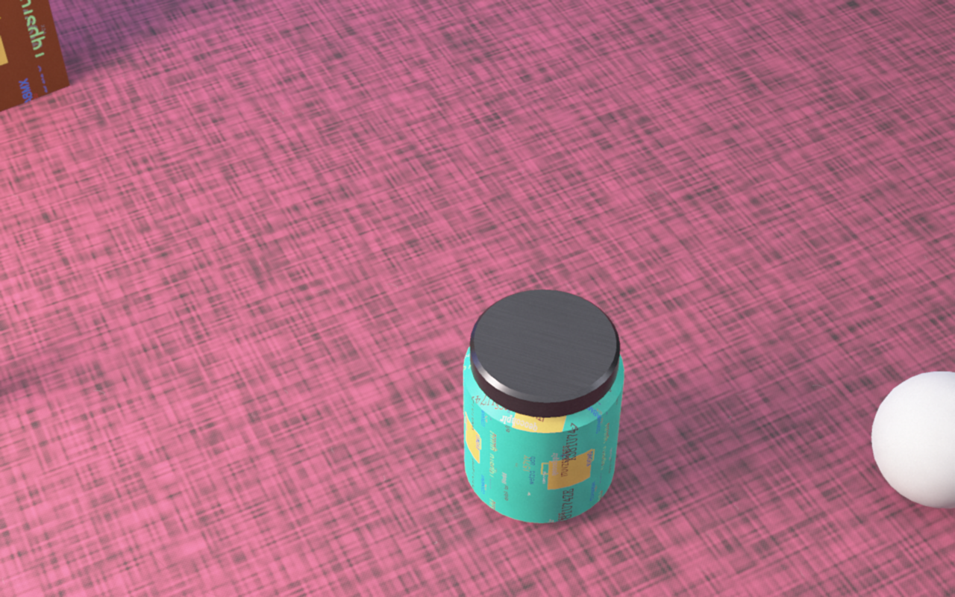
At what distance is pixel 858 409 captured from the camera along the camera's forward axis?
0.799 m

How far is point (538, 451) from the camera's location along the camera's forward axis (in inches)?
27.59

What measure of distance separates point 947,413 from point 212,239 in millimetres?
423

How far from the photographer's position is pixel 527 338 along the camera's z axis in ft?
2.306

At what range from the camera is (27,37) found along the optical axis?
0.941 m

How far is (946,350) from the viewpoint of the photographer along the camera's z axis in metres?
0.827

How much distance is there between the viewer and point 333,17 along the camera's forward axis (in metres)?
1.033

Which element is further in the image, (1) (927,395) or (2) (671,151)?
(2) (671,151)

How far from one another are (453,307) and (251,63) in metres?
0.257

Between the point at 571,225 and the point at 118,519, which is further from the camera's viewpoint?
the point at 571,225

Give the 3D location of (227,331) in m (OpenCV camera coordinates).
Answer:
(-0.138, 0.018, 0.837)

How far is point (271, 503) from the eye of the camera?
758 mm

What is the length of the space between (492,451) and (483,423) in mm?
17

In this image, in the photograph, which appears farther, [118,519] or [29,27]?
[29,27]

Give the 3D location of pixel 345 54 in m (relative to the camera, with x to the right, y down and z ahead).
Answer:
(-0.088, -0.162, 1.005)

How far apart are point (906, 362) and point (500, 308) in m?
0.247

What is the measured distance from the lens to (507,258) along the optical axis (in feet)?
2.871

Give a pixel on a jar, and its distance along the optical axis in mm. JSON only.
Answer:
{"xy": [542, 405], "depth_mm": 681}
